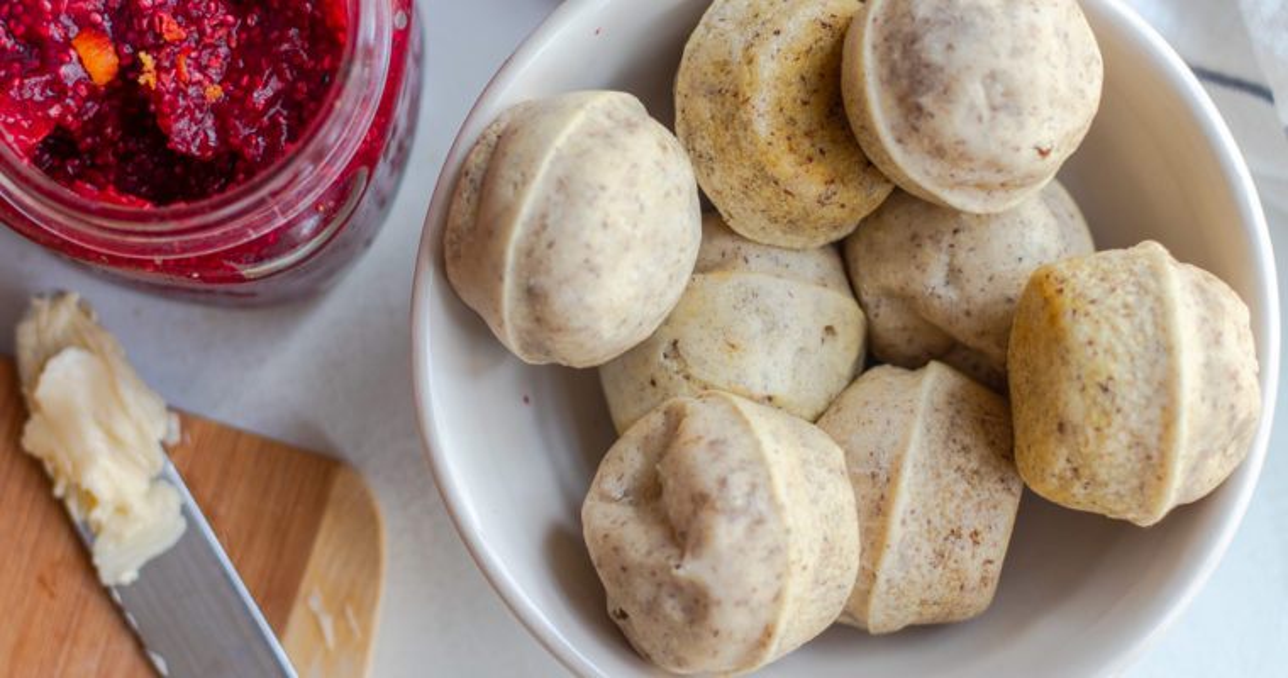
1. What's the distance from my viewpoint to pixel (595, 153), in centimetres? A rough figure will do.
Pixel (595, 153) sits about 31 centimetres away.
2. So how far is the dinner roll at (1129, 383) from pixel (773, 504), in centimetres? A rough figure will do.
The distance is about 7 centimetres.
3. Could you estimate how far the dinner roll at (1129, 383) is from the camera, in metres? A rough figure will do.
The camera is 0.30 metres from the dinner roll at (1129, 383).
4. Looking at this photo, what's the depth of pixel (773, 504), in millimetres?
That's 304 millimetres.
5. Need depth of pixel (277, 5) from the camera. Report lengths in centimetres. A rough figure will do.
About 35 centimetres from the camera.
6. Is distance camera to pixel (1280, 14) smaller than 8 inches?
Nope
